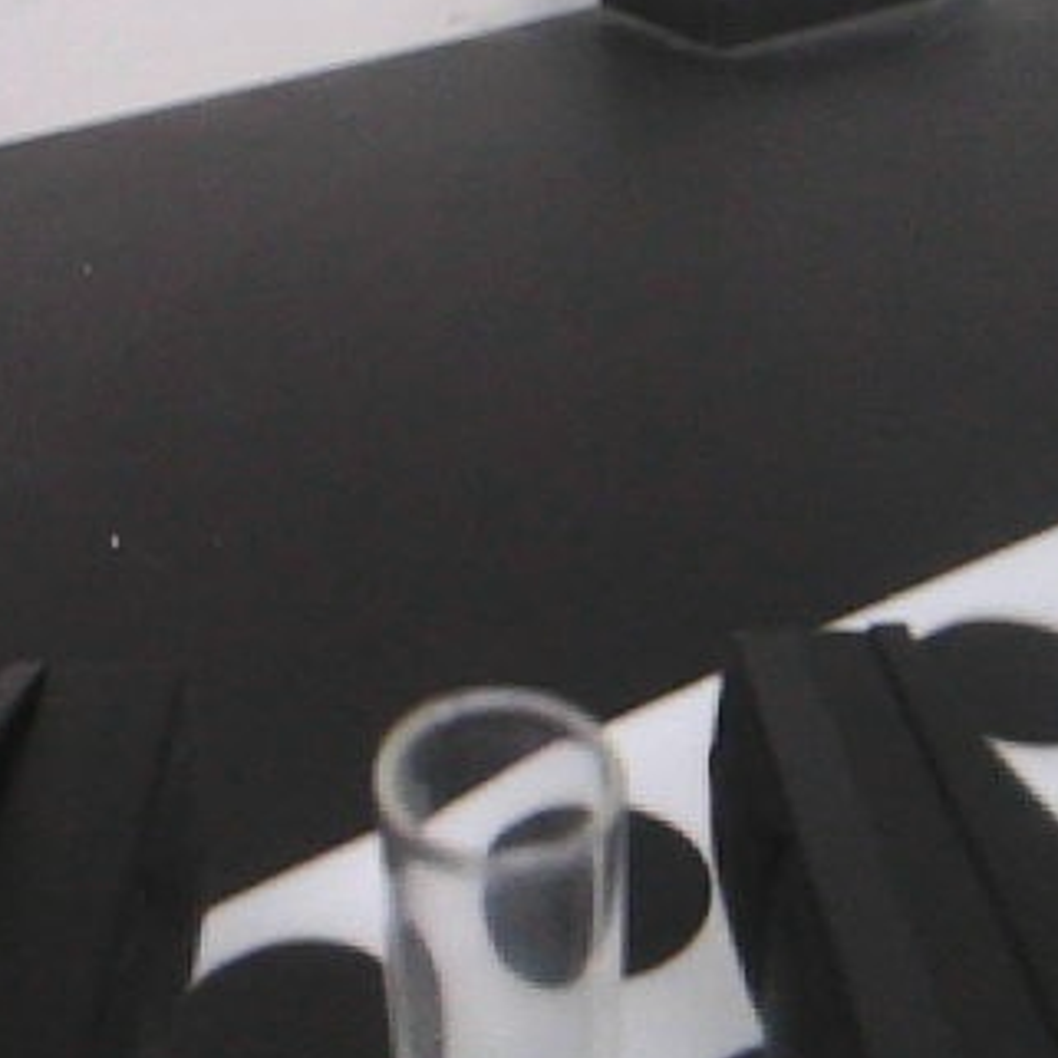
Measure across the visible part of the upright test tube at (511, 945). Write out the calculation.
Real size ≈ 1.5 cm
Edge pixels: (387, 945), (624, 945)
Apparent size = 624 − 387 = 237 px
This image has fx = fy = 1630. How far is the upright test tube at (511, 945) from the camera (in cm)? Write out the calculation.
Depth = focal length × real size / apparent size = 1630 × 1.5 / 237 = 10.3 cm
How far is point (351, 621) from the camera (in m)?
0.351
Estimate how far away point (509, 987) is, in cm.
10.0
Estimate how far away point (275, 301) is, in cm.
48.9
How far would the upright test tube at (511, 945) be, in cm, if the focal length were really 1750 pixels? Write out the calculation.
Depth = focal length × real size / apparent size = 1750 × 1.5 / 237 = 11.1 cm
